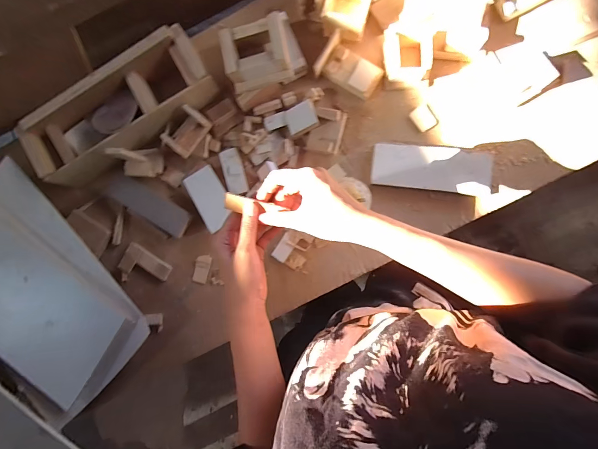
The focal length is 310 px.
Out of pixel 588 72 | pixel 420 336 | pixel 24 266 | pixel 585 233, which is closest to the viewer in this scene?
pixel 420 336

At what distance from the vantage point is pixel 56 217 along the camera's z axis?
1.750 ft

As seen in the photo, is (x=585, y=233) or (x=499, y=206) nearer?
(x=499, y=206)

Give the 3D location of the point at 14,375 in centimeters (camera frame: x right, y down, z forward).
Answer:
(-49.7, 26.3, 53.6)

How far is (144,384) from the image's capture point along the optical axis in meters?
1.38

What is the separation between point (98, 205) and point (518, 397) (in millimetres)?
650

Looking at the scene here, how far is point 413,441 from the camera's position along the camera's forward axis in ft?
0.60

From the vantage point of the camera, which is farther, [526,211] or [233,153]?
[526,211]

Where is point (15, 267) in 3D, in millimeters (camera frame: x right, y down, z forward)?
(-486, 73, 526)

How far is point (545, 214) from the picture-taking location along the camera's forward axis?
1294mm

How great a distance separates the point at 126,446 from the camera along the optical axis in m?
1.31

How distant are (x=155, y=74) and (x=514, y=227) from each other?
4.245 ft

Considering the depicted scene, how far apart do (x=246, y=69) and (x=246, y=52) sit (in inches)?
1.69

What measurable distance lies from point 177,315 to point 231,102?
0.39 meters

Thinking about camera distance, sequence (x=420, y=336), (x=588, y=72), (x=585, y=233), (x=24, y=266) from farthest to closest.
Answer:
(x=585, y=233), (x=24, y=266), (x=588, y=72), (x=420, y=336)

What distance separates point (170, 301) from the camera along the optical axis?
548 mm

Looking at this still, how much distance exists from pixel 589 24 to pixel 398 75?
0.992 ft

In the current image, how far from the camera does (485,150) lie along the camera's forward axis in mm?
501

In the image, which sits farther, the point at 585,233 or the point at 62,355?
the point at 585,233

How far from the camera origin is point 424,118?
0.52m

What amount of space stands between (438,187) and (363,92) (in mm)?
201

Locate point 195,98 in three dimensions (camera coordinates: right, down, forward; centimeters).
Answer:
(-17.2, -21.0, 51.1)

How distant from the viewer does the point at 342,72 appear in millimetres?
521
